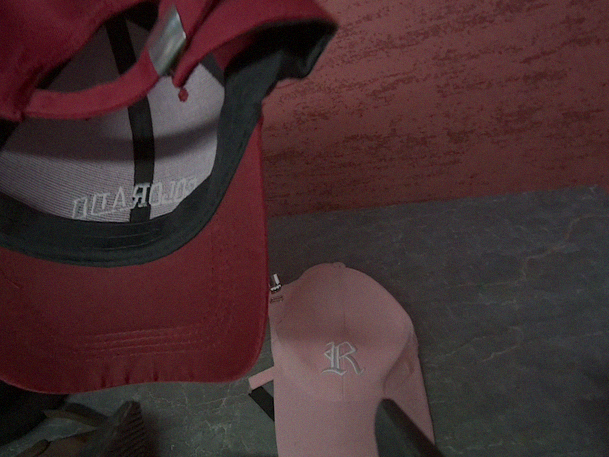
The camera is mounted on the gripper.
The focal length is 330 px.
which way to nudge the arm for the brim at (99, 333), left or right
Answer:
left
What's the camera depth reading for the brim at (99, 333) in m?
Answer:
0.197
